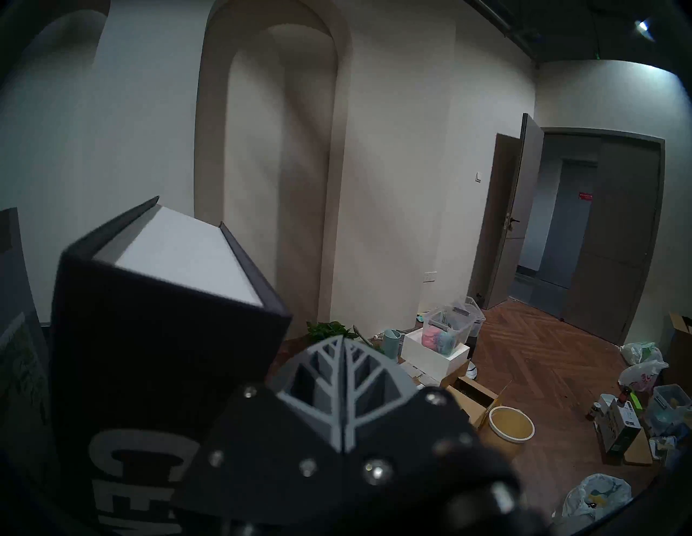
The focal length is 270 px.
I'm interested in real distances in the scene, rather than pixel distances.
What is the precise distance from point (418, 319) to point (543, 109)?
114.09 inches

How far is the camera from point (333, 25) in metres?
1.336

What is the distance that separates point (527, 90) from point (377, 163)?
2565mm

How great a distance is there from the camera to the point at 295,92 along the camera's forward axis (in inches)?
56.25

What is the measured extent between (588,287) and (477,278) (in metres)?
1.205

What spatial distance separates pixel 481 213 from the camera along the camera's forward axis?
8.661 ft

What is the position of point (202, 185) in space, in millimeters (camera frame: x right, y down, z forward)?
(-745, -447, 1337)

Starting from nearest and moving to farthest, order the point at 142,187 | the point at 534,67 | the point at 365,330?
the point at 142,187, the point at 365,330, the point at 534,67

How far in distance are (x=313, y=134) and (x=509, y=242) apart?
7.679 feet

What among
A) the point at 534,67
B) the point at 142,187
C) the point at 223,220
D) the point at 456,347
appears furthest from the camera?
the point at 534,67

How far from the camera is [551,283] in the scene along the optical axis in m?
4.144

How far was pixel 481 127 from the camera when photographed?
90.74 inches

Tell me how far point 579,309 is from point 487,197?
161.8 cm

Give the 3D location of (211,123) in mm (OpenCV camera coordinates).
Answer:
(-681, -763, 1268)

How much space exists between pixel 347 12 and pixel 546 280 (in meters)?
4.948

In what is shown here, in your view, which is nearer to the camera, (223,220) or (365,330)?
(223,220)

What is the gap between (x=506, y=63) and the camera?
2279 mm

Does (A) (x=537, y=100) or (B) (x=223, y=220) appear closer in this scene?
(B) (x=223, y=220)

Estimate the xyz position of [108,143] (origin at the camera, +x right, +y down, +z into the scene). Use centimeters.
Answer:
(-99.3, -53.4, 92.3)

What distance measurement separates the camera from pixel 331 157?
1617mm

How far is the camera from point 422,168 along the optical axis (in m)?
1.797

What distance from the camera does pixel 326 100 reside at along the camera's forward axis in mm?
1528

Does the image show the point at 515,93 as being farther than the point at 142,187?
Yes
